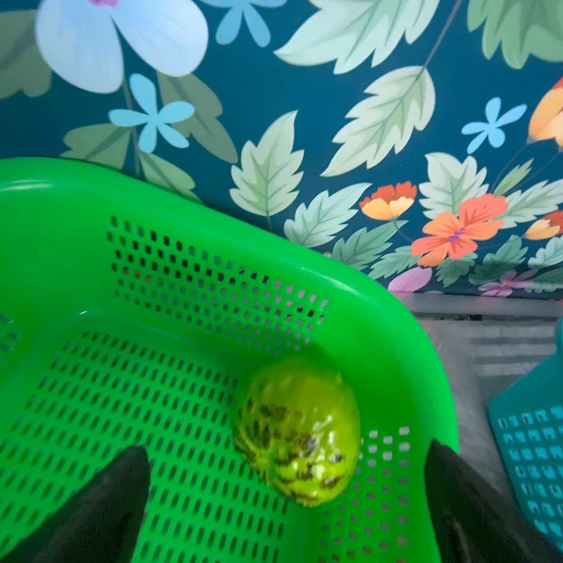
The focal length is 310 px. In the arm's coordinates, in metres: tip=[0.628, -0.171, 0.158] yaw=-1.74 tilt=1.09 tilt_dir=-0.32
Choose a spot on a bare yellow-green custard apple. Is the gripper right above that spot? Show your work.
Bare yellow-green custard apple: pixel (297, 425)
Where the gripper would land: (237, 487)
Offset right in the picture ≈ 0.018 m
Offset up in the picture ≈ 0.022 m
Picture right, in the arm's axes = (cos(yaw), sin(yaw)) = (cos(-1.74), sin(-1.74)) = (-0.168, -0.986)
Picture up, in the arm's axes = (-sin(yaw), cos(yaw)) = (0.986, -0.168)
Move = offset right × picture right + offset up × picture up = 0.018 × (-0.168, -0.986) + 0.022 × (0.986, -0.168) = (0.019, -0.021) m
New position = tip + move = (0.628, -0.171) + (0.019, -0.021) = (0.647, -0.192) m
Distance to move = √(0.019² + (-0.021)²) = 0.028 m
Lined up (within 0.02 m)? 0.028 ≥ 0.02, so no
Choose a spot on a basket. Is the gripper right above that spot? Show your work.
Basket: pixel (72, 308)
Where the gripper would land: (237, 487)
Offset right in the picture ≈ -0.123 m
Offset up in the picture ≈ 0.096 m
Picture right, in the arm's axes = (cos(yaw), sin(yaw)) = (cos(-1.74), sin(-1.74)) = (-0.168, -0.986)
Picture up, in the arm's axes = (-sin(yaw), cos(yaw)) = (0.986, -0.168)
Move = offset right × picture right + offset up × picture up = -0.123 × (-0.168, -0.986) + 0.096 × (0.986, -0.168) = (0.115, 0.105) m
New position = tip + move = (0.628, -0.171) + (0.115, 0.105) = (0.743, -0.066) m
Distance to move = √(0.115² + 0.105²) = 0.156 m
Lined up (within 0.02 m)? 0.156 ≥ 0.02, so no
